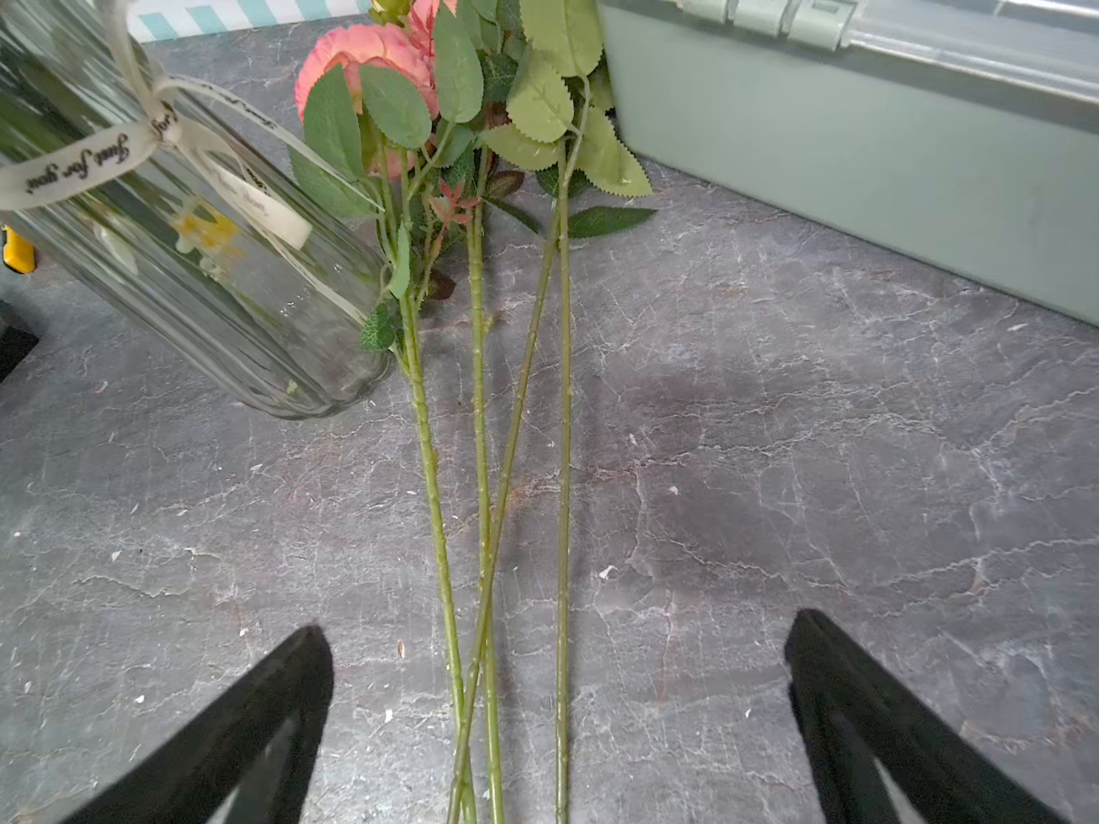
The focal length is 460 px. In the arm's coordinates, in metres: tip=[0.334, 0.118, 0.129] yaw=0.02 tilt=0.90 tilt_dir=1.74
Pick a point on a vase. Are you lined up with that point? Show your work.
Vase: pixel (14, 84)
Spot straight below the gripper: (600, 643)
Error right in the picture: about -0.138 m
Error up in the picture: about 0.127 m
Picture right, in the arm's axes = (cos(yaw), sin(yaw)) = (cos(0.02), sin(0.02)) = (1.000, 0.020)
Picture up, in the arm's axes = (-sin(yaw), cos(yaw)) = (-0.020, 1.000)
Move = error right * picture right + error up * picture up = -0.138 * (1.000, 0.020) + 0.127 * (-0.020, 1.000) = (-0.141, 0.124) m
Target = tip + move = (0.334, 0.118) + (-0.141, 0.124) = (0.193, 0.242) m
Length of the move = sqrt((-0.141)^2 + 0.124^2) = 0.188 m
Lined up (within 0.02 m)? 0.188 >= 0.02, so no
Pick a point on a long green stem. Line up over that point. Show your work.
Long green stem: pixel (485, 158)
Spot straight below the gripper: (600, 643)
Error right in the picture: about -0.061 m
Error up in the picture: about 0.254 m
Picture right, in the arm's axes = (cos(yaw), sin(yaw)) = (cos(0.02), sin(0.02)) = (1.000, 0.020)
Picture up, in the arm's axes = (-sin(yaw), cos(yaw)) = (-0.020, 1.000)
Move = error right * picture right + error up * picture up = -0.061 * (1.000, 0.020) + 0.254 * (-0.020, 1.000) = (-0.066, 0.253) m
Target = tip + move = (0.334, 0.118) + (-0.066, 0.253) = (0.268, 0.371) m
Length of the move = sqrt((-0.066)^2 + 0.253^2) = 0.261 m
Lined up before the move (within 0.02 m)? 0.261 >= 0.02, so no
